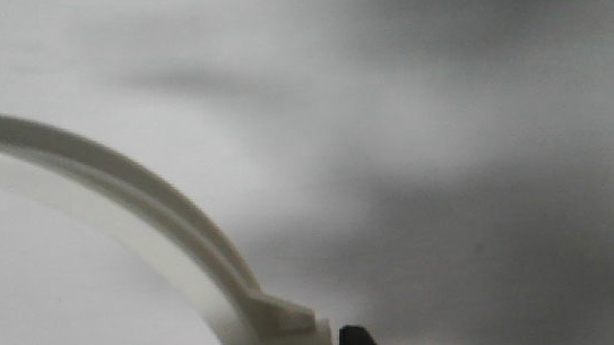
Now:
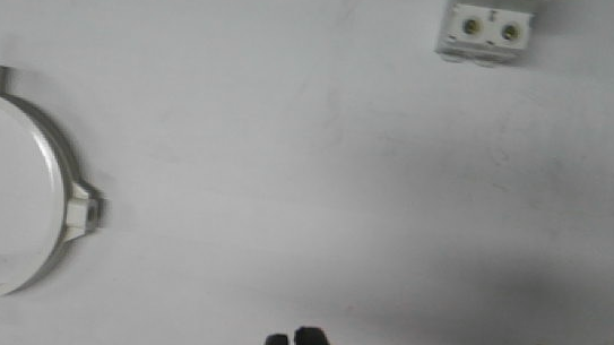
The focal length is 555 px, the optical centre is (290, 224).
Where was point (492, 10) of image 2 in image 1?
out of view
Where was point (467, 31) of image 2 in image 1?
out of view
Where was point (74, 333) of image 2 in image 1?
out of view
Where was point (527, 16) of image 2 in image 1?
out of view
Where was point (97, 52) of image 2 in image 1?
out of view
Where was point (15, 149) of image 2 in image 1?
out of view
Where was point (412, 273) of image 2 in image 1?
[584, 138]
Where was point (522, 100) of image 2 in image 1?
out of view
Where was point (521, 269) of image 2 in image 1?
out of view
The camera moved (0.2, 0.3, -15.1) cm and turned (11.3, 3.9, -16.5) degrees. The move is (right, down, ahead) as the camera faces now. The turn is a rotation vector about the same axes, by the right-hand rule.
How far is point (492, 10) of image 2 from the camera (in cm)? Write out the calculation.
Match in image 1: out of view, so can't triangulate
Depth ≈ 25.4 cm
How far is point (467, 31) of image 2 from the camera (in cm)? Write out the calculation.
Match in image 1: out of view, so can't triangulate
Depth ≈ 26.2 cm
